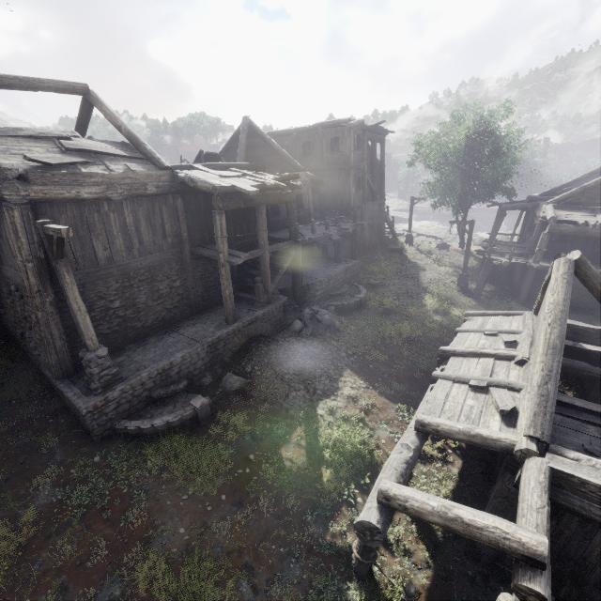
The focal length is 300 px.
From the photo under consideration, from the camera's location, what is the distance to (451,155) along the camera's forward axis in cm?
2781

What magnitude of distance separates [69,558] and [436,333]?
1538 centimetres

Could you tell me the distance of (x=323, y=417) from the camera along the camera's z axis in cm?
1016

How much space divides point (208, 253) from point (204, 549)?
9.29m

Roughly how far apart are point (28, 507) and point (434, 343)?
1537 centimetres

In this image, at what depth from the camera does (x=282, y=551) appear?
262 inches

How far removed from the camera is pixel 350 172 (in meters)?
21.5

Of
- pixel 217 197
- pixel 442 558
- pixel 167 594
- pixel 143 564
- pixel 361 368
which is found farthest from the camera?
pixel 361 368

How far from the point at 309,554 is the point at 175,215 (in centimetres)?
1155

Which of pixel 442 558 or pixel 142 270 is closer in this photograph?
pixel 442 558

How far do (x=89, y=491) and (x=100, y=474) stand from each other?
0.42 meters

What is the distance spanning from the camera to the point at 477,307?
61.7ft

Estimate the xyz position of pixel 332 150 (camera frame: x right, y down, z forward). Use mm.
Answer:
(2375, -10981, 22031)

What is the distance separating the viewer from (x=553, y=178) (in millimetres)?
55562

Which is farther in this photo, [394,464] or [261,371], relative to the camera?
[261,371]

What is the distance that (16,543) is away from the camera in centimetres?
622

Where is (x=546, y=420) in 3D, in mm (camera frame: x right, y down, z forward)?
(5050, 2462, 6180)

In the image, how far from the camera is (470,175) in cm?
2825

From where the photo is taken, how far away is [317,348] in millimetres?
13453

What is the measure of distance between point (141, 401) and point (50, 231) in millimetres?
5324

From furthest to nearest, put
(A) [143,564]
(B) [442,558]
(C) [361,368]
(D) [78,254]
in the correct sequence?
(C) [361,368], (D) [78,254], (B) [442,558], (A) [143,564]

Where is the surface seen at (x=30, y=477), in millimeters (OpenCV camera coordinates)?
(-6707, 4397, 7465)

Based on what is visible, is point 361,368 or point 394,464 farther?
point 361,368
